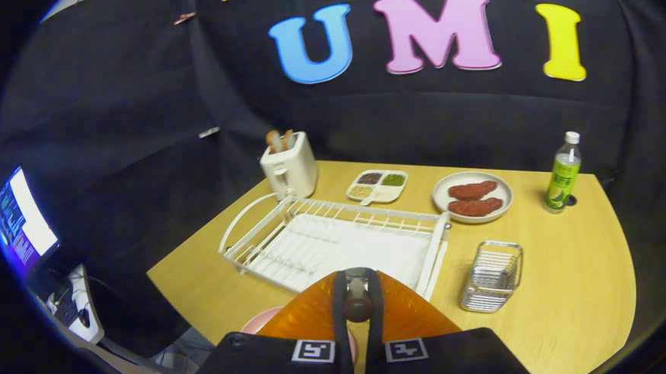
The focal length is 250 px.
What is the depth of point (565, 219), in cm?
43.6
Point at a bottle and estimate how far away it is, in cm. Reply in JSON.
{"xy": [563, 173], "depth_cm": 41.3}
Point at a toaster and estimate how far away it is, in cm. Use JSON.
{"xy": [288, 166], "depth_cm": 66.1}
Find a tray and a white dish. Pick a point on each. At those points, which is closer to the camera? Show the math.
Tray: at (377, 186), depth ~ 72.1 cm
White dish: at (472, 197), depth ~ 58.5 cm
Depths: 58.5 < 72.1
Answer: white dish
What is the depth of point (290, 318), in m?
0.085
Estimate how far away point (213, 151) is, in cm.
106.6
